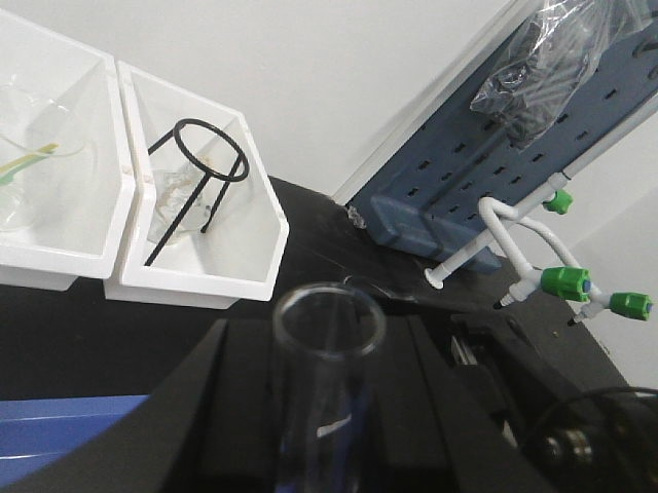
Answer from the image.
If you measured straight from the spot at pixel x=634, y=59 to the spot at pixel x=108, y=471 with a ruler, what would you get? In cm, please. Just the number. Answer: 99.9
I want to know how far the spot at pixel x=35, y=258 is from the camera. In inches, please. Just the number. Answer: 14.3
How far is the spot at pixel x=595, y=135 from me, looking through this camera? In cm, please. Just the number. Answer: 97.9
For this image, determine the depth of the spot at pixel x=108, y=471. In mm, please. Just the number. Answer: 63
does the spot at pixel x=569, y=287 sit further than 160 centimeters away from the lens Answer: No
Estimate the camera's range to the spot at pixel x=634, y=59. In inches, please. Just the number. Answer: 33.1
